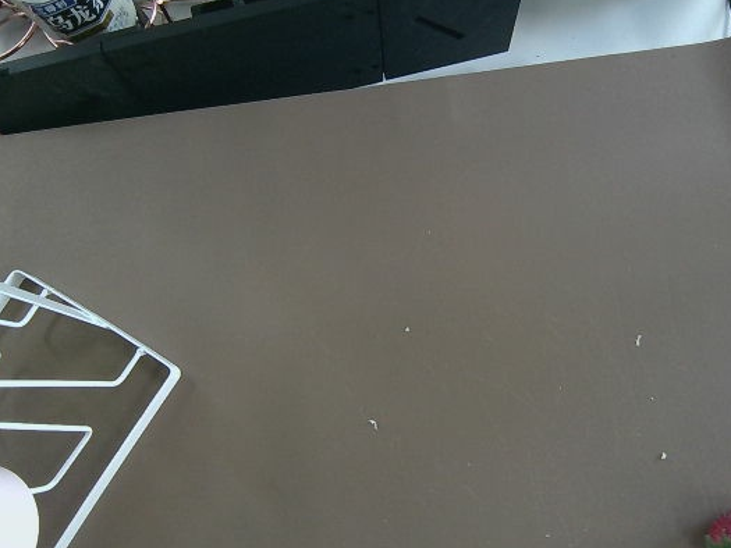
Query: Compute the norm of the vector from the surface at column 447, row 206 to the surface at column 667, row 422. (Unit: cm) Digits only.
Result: 19.3
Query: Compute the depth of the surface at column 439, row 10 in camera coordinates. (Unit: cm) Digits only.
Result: 45.9
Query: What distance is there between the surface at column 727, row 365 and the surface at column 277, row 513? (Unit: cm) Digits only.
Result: 29.3
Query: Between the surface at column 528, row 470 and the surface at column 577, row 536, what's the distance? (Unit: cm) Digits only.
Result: 4.6
